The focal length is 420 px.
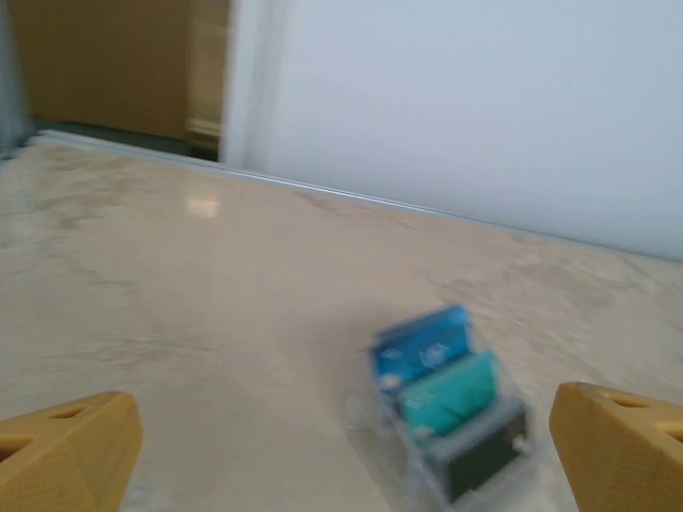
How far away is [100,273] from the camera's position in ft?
1.13

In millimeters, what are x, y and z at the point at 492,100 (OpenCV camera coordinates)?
(207, -203, 552)

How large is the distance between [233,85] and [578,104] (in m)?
0.46

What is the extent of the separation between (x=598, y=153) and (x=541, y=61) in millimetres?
177

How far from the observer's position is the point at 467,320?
1.015 ft

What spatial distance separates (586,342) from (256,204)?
1.255 ft

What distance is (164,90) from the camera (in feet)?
5.84

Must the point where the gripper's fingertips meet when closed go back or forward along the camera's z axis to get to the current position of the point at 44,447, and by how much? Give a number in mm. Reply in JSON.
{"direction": "back", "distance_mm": 26}

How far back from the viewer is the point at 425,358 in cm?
28.4

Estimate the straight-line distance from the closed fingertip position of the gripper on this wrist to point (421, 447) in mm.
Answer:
175

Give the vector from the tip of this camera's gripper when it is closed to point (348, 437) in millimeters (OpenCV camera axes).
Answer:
(7, 94, 193)

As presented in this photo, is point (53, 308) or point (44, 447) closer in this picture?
point (44, 447)

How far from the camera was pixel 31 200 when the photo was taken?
1.281 ft

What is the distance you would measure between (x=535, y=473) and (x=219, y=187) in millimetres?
410

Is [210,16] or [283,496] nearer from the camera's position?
[283,496]

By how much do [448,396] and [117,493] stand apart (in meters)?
0.22

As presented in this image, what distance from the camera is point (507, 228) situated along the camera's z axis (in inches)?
22.51

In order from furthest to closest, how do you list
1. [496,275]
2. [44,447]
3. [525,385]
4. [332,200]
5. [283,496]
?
[332,200], [496,275], [525,385], [283,496], [44,447]

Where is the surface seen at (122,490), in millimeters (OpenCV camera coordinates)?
(-46, 51, 89)

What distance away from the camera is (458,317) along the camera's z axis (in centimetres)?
30.5

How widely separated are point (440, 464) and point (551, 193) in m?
0.54

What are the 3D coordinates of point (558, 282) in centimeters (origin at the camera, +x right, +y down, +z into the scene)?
(26.8, 3.5, 50.0)

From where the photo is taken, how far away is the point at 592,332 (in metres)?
0.44

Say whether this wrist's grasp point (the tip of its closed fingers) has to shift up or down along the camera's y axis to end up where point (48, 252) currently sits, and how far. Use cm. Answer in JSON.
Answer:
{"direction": "up", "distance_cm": 3.5}

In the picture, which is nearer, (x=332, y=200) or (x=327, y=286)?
(x=327, y=286)

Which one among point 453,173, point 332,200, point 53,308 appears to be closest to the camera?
point 53,308

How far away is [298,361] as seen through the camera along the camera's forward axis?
12.80 inches
